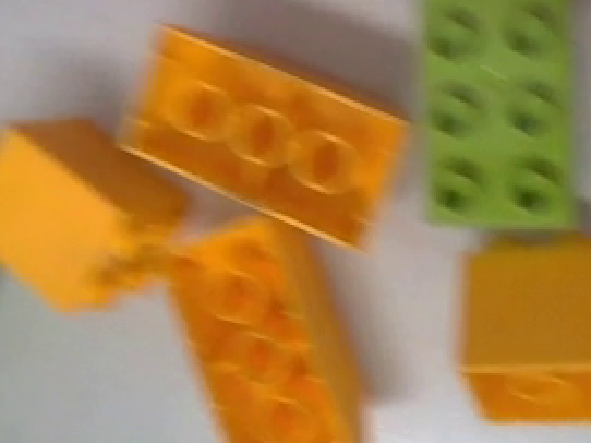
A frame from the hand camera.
**If you cropped inward from the left edge of this photo, which would be cut off first, the orange lego seen at (x=258, y=132) or the orange-yellow brick seen at (x=539, y=354)?**
the orange lego

**In the camera image, which one lacks the other on its right side: the green lego seen at (x=500, y=158) or the orange lego seen at (x=258, y=132)?**
the green lego

**For a loop over y counting down from height-1 in top-left-origin pixel coordinates, which is reached first, the green lego seen at (x=500, y=158) or the orange-yellow brick seen at (x=539, y=354)?**
the orange-yellow brick

